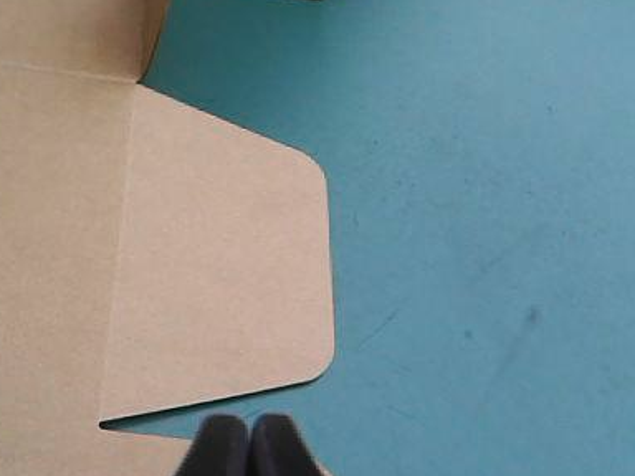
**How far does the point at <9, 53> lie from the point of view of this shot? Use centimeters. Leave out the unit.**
40.9

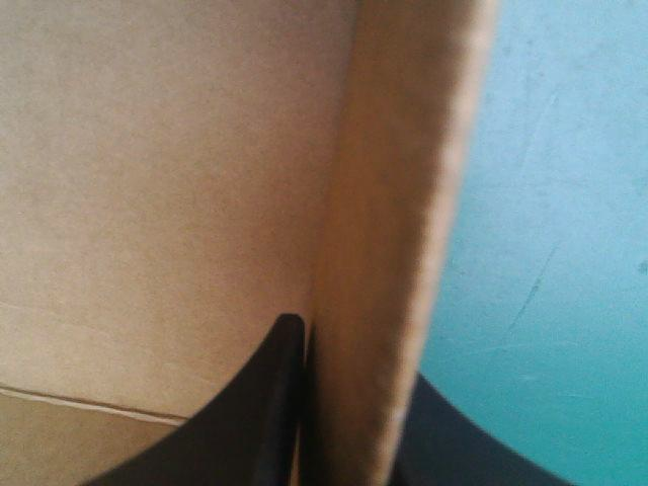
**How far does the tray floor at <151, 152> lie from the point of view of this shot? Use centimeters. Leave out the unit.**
17.1

